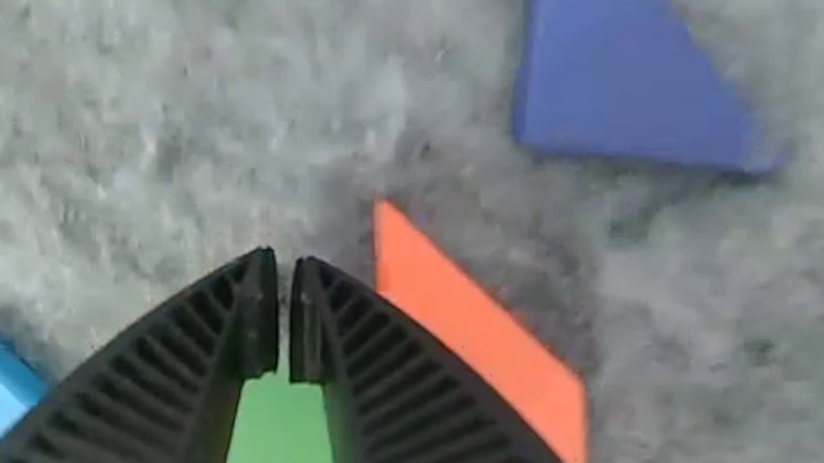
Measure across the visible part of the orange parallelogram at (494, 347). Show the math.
Physical span ≈ 5.1 cm
Endpoints: (376, 237), (587, 435)
Apparent span = √((587 − 376)² + (435 − 237)²) = 289 px
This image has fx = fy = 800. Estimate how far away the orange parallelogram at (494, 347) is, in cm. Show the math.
Distance from the camera = focal length × physical span ÷ apparent span = 800 × 5.1 ÷ 289 = 14.1 cm
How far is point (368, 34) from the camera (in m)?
0.142
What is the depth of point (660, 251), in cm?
14.6
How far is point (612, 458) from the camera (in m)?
0.148
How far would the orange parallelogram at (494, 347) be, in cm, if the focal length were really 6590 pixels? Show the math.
Distance from the camera = focal length × physical span ÷ apparent span = 6590 × 5.1 ÷ 289 = 116.3 cm
